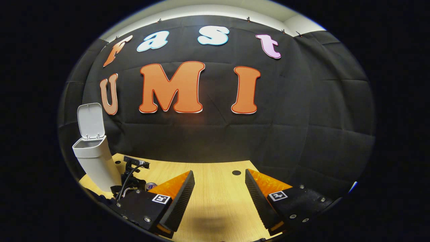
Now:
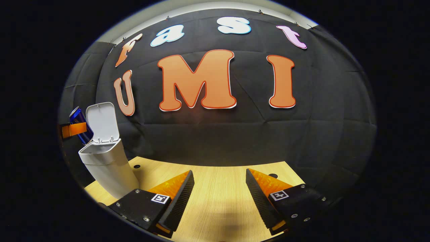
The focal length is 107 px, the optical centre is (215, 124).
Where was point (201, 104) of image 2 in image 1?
[173, 108]
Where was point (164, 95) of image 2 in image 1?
[143, 99]
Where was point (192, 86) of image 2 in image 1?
[167, 93]
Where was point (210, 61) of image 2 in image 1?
[184, 72]
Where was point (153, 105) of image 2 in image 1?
[134, 107]
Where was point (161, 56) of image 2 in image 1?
[144, 63]
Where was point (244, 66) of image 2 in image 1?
[213, 77]
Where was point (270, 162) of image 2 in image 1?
[236, 161]
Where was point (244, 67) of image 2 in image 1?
[212, 77]
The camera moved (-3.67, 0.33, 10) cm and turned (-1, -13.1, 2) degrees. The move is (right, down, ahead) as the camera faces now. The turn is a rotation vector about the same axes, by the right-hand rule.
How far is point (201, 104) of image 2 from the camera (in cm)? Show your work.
Match in image 1: (173, 108)
Lens distortion: small
With the camera's turn undone = (173, 108) rotated by (1, 13.1, -2) degrees = (199, 108)
Disparity in y = 108 - 104 = 4 px, too small to triangulate
Estimated depth ≈ 47.0 cm
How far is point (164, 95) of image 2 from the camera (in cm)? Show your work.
Match in image 1: (143, 99)
Lens distortion: too large to triangulate
Estimated depth ≈ 46.6 cm
